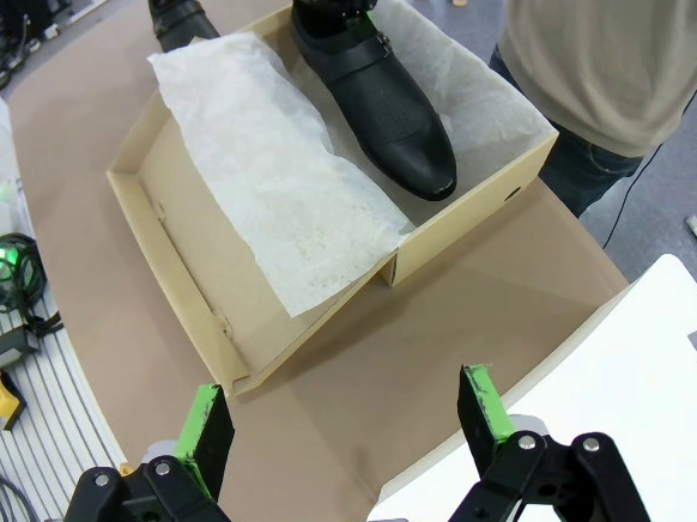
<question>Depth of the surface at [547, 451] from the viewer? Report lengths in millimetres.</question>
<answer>92</answer>
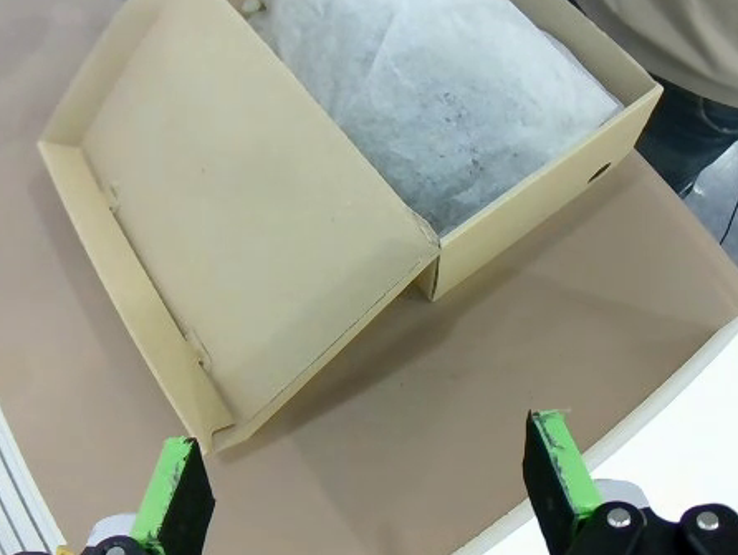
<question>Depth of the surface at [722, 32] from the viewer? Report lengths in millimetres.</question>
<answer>503</answer>
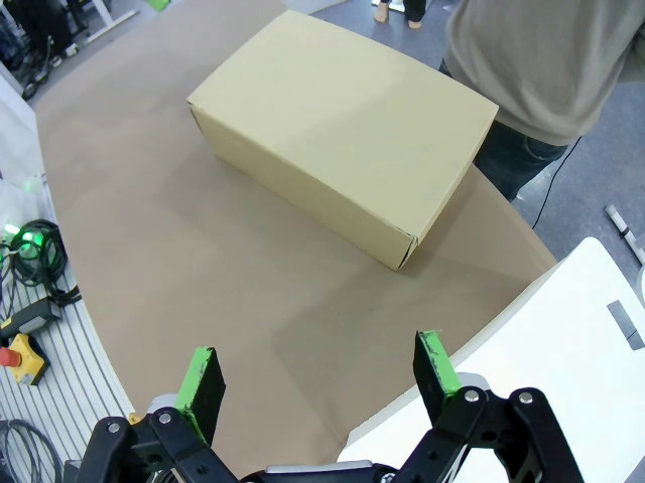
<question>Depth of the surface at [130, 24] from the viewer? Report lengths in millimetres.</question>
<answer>2095</answer>
